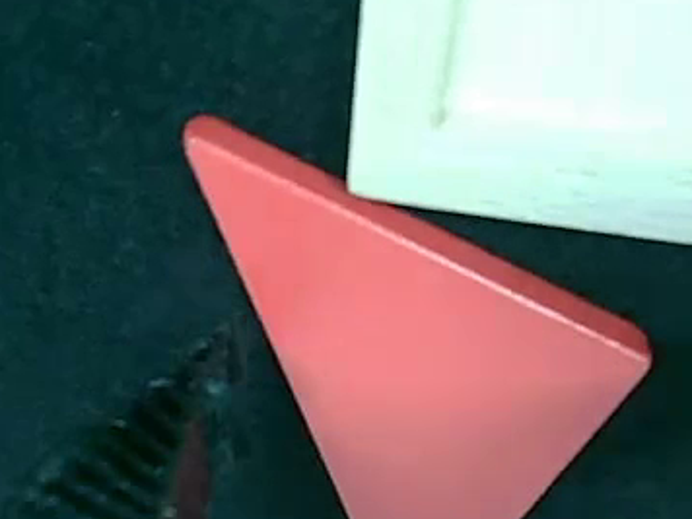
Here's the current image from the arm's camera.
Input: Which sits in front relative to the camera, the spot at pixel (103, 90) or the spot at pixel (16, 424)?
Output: spot at pixel (103, 90)
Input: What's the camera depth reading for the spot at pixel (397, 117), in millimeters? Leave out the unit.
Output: 113
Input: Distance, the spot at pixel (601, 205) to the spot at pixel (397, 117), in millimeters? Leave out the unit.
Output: 29
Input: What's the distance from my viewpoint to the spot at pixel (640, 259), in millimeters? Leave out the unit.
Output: 120
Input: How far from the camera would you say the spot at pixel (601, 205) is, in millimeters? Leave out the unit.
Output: 114
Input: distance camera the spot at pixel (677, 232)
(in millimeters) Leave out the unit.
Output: 113
